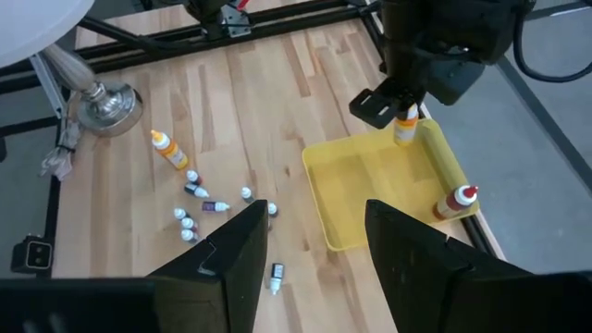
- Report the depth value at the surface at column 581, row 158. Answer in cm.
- I'd estimate 148.7cm.
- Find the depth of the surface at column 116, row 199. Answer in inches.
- I'd estimate 22.7in.
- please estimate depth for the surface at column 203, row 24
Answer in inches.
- About 26.2in.
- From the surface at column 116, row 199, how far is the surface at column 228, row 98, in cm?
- Best guess: 30.7cm.
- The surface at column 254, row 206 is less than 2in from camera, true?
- No.
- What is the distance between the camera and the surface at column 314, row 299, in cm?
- Roughly 48.9cm.
